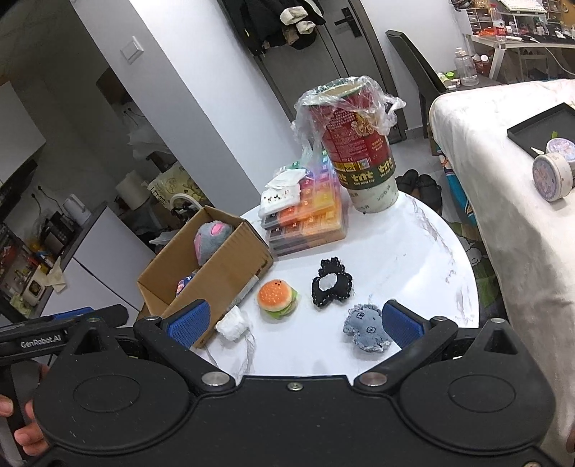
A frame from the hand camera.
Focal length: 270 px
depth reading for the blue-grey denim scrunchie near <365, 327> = 27.9 cm
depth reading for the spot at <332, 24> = 126.4 cm
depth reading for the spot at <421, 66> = 104.9 cm
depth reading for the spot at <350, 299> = 34.0 cm
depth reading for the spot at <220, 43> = 110.3 cm
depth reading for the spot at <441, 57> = 127.1 cm
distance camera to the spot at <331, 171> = 46.8 cm
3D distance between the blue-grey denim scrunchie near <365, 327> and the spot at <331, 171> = 28.8 cm
